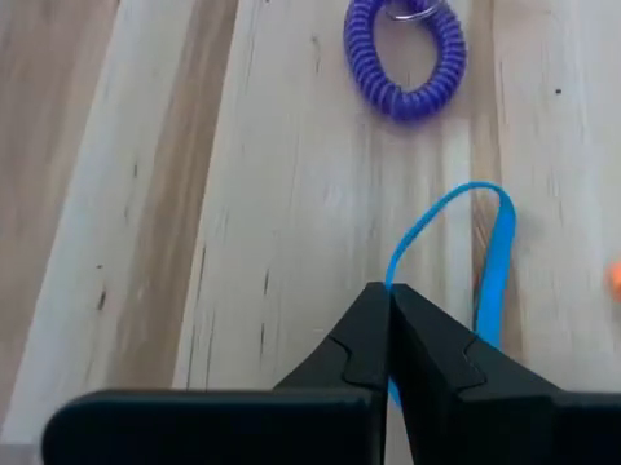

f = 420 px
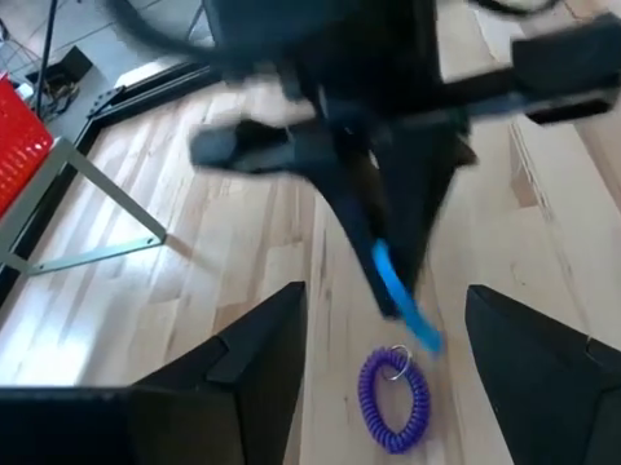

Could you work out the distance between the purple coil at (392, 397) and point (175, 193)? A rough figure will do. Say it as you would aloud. thirty-six centimetres
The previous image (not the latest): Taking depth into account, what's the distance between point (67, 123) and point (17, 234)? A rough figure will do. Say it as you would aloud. four centimetres
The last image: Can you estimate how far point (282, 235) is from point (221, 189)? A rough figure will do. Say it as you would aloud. twelve centimetres
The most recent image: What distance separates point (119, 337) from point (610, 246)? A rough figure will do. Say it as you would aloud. forty centimetres
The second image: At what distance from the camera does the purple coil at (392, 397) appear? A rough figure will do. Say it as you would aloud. twenty-five centimetres
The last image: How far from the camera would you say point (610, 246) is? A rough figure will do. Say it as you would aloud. twenty-four centimetres
